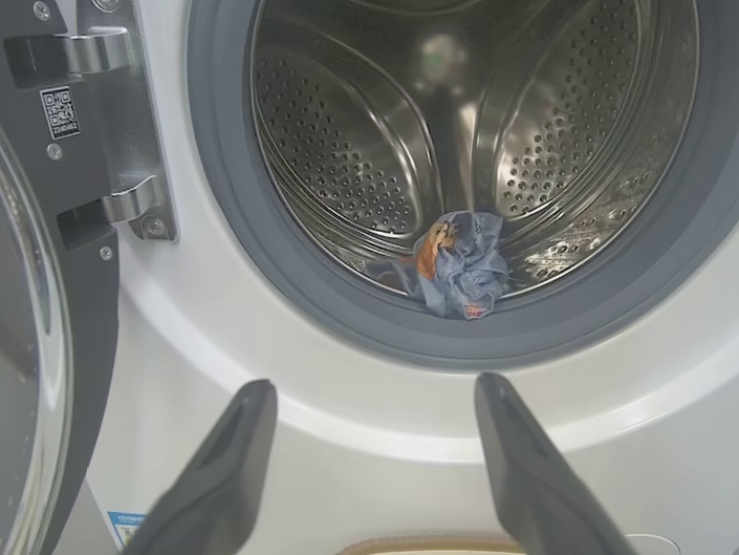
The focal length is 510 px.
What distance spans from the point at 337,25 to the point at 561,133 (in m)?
0.296

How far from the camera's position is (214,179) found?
33.0cm

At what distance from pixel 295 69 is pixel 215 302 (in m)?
0.378

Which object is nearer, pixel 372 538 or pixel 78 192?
pixel 78 192

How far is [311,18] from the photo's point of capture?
0.616m

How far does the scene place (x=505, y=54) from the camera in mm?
612

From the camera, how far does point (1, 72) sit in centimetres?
22.0

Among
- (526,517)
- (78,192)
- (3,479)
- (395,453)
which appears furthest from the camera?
(395,453)

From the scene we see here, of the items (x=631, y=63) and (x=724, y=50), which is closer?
(x=724, y=50)

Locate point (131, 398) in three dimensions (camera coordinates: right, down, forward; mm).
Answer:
(-181, 92, 390)

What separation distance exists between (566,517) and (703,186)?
0.325 meters

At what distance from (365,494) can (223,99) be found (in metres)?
0.322

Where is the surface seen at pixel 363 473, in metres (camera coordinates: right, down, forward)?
(-0.005, 0.164, 0.416)

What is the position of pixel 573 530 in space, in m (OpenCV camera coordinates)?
(0.027, 0.033, 0.064)

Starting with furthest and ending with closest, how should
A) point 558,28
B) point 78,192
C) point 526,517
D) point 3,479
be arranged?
point 558,28
point 78,192
point 3,479
point 526,517

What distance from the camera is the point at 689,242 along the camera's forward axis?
328 mm

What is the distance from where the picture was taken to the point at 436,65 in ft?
2.042

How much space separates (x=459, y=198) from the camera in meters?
0.684

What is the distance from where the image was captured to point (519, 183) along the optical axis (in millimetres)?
676

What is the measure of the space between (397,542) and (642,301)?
28.2 centimetres

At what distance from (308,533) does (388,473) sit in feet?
0.368

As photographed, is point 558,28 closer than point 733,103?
No

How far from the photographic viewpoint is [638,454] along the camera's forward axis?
0.391 m
